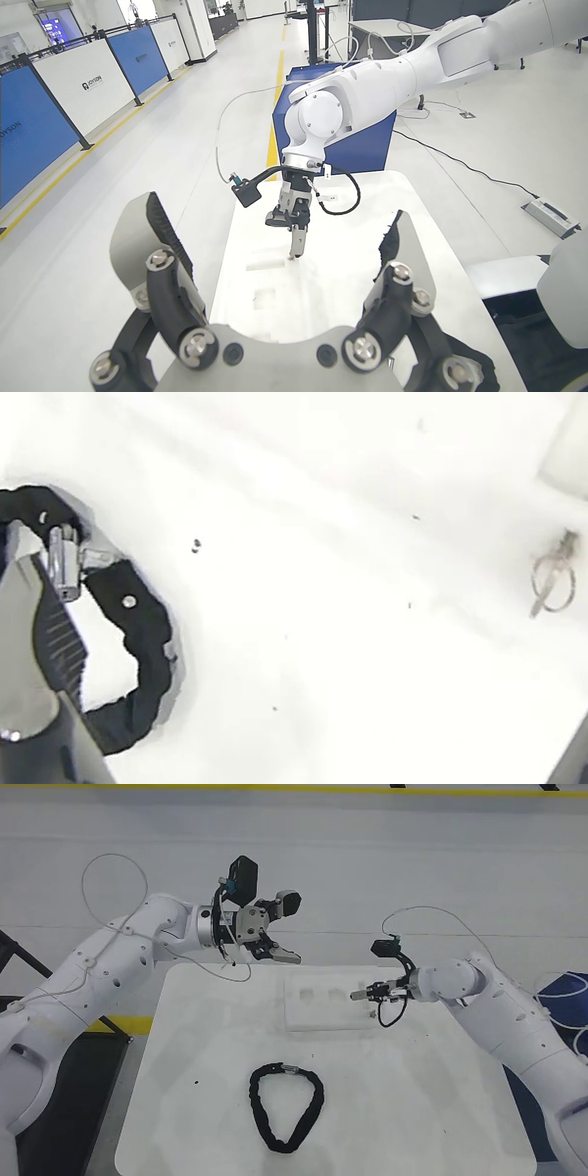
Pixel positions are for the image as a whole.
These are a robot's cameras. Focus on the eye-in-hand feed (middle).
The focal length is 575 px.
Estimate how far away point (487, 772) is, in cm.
28.3
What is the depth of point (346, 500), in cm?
24.8
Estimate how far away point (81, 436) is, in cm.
36.5
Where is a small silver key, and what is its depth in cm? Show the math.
Pixel: (549, 579)
Endpoints: (551, 612), (557, 539)
Apparent size = √((557 - 551)² + (612 - 539)²) = 73 px
Real size ≈ 2.8 cm
Depth = focal length · real size / apparent size = 575 · 2.8 / 73 = 22.1 cm
